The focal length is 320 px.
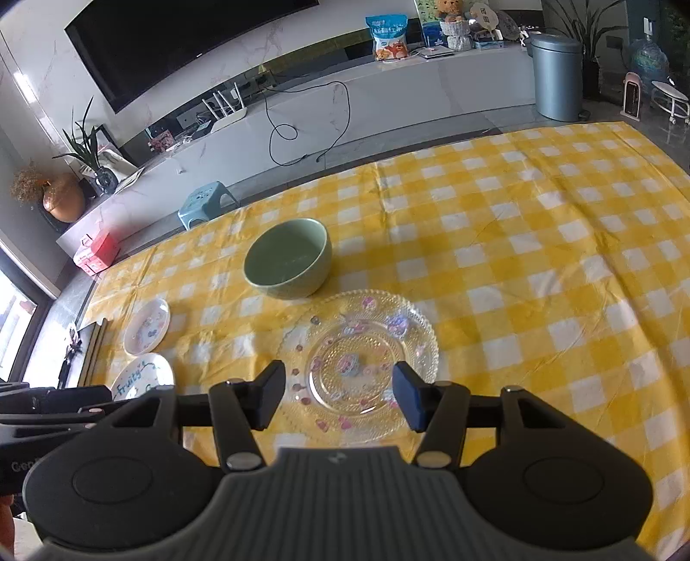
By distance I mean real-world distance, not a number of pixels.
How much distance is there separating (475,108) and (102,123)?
2053 mm

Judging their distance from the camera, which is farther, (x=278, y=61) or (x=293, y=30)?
(x=278, y=61)

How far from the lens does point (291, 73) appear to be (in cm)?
135.6

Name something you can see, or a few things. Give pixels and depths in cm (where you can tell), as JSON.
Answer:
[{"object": "fruit plate", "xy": [142, 376], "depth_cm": 35.5}, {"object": "glass plate", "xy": [360, 365]}, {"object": "small plate", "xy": [147, 326], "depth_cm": 41.8}, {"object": "bowl", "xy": [288, 263], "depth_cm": 37.0}]

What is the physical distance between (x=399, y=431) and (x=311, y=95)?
1391mm

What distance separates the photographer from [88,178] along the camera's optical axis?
1569 millimetres

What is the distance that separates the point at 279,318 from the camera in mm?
345

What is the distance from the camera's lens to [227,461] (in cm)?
5.5

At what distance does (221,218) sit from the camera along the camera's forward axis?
53.0 cm

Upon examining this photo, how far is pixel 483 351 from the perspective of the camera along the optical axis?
249 mm

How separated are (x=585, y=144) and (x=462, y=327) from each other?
0.391 meters

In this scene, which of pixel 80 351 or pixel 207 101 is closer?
pixel 80 351

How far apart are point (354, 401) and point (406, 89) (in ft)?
4.573

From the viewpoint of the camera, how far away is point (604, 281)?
0.237 m

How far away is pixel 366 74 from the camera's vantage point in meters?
1.172

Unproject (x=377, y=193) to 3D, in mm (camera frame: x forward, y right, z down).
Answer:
(422, 52, -130)

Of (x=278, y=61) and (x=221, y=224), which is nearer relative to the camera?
(x=221, y=224)

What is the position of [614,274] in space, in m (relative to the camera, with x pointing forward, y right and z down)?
(0.235, 0.274, -0.016)
